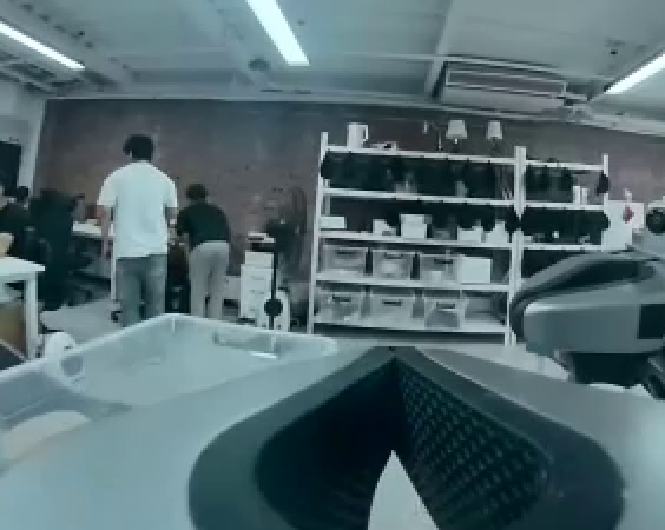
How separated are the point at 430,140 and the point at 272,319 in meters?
2.42

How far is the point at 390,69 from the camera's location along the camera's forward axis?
3434 mm

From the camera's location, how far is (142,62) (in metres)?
3.82

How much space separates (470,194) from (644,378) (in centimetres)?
333.1

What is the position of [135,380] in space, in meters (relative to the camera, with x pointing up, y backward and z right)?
(-0.267, -0.770, -0.431)

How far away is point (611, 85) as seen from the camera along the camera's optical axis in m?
2.28

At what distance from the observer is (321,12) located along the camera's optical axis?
247.3 centimetres

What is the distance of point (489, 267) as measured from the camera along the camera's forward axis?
10.420ft

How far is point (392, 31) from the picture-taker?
266.3 cm

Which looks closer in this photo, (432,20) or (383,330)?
(432,20)

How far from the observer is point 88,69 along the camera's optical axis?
3.59 metres

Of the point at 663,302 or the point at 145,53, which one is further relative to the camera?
the point at 145,53

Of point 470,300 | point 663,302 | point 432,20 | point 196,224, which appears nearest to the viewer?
point 663,302

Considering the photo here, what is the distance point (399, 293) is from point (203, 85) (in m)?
3.42

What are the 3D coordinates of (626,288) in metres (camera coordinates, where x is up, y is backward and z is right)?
(-0.020, -0.150, 0.148)

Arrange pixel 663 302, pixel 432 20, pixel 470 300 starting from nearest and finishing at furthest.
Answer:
1. pixel 663 302
2. pixel 432 20
3. pixel 470 300

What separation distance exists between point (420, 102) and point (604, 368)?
401.8cm

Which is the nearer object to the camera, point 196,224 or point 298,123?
point 196,224

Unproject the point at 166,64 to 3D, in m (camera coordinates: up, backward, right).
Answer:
(2.396, -3.880, -2.198)

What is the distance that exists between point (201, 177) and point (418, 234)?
8.805 ft

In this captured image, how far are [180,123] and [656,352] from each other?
4.87 meters

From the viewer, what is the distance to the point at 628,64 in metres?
2.40

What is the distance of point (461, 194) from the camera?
127.19 inches
